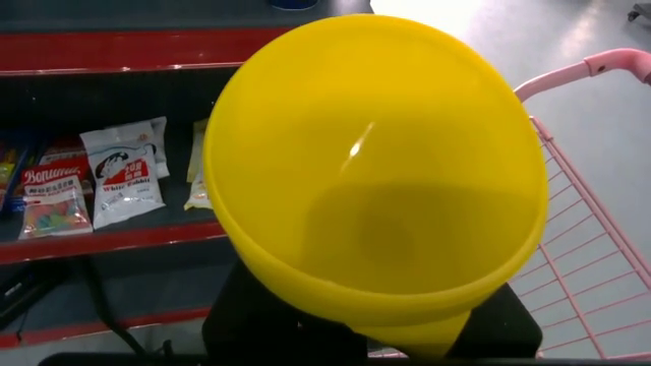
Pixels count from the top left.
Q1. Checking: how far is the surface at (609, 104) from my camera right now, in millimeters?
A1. 1760 millimeters

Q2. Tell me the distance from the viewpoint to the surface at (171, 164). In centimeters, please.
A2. 73.0 centimeters

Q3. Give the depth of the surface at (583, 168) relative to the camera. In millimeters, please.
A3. 1518 millimeters

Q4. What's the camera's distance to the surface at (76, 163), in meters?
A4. 0.671 meters

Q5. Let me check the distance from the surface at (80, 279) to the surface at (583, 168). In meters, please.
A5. 1.996 meters

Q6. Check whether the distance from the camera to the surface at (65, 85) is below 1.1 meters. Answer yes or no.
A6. yes

